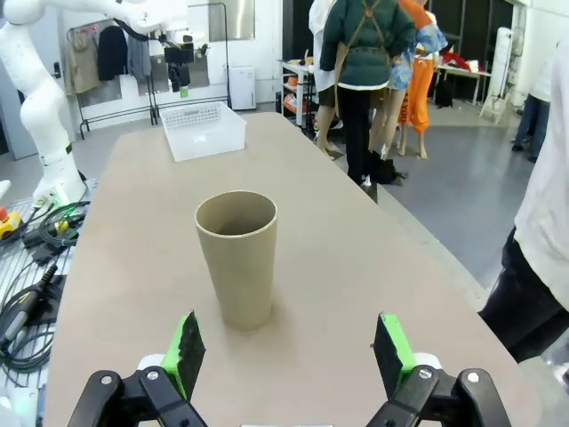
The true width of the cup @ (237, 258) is 7.2 cm.
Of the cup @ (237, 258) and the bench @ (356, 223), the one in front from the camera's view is the cup.
